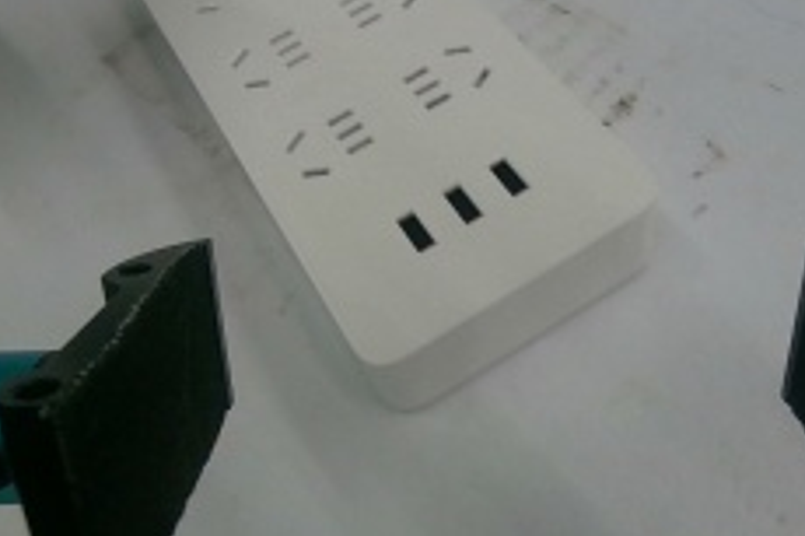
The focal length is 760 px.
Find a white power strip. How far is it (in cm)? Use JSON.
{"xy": [460, 197], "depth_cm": 19.5}
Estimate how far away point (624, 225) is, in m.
0.185
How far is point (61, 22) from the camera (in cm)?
30.8
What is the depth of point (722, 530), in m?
0.176
